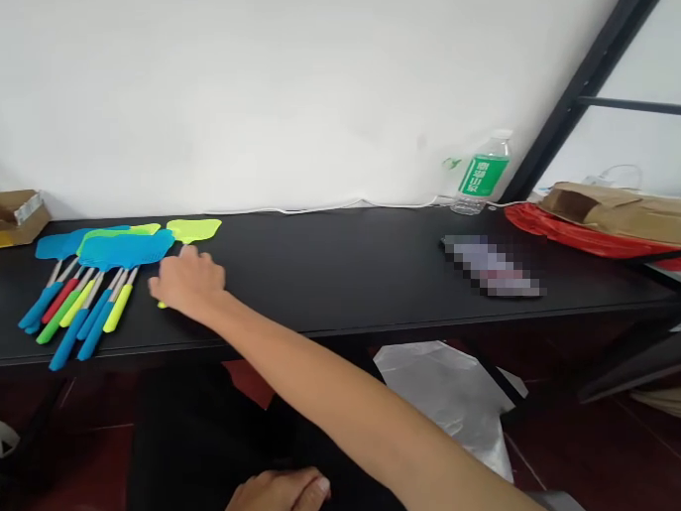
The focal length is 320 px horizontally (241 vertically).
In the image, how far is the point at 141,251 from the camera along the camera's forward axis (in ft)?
1.583

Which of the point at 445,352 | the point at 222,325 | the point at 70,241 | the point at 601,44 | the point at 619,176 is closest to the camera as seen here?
the point at 222,325

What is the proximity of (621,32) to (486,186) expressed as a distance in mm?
355

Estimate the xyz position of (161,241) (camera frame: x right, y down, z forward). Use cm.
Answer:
(-31.9, -3.1, 51.4)

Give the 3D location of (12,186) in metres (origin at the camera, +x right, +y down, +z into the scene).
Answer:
(-0.635, -0.174, 0.493)

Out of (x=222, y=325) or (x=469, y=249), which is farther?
(x=469, y=249)

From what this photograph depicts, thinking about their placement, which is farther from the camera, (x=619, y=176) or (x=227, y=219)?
(x=619, y=176)

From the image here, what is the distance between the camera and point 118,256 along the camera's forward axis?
1.506 ft

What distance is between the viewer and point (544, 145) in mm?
728

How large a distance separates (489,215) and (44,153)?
3.070 ft

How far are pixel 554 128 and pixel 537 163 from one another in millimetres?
99

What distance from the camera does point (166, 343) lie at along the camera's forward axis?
0.364m

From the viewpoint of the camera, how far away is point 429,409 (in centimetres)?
105.5

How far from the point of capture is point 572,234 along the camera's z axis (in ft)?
2.130

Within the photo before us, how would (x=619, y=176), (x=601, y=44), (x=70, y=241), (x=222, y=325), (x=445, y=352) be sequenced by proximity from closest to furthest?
(x=222, y=325), (x=70, y=241), (x=601, y=44), (x=619, y=176), (x=445, y=352)

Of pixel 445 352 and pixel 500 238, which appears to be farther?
pixel 445 352

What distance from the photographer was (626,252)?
0.630 meters

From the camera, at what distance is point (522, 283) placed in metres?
0.540

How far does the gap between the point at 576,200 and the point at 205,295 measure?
0.763m

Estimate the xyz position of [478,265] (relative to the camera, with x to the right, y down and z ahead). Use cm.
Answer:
(20.8, 1.5, 54.9)

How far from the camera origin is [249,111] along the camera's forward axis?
1.796 feet

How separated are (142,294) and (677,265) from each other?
0.861 m

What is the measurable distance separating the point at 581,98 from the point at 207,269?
0.782 m
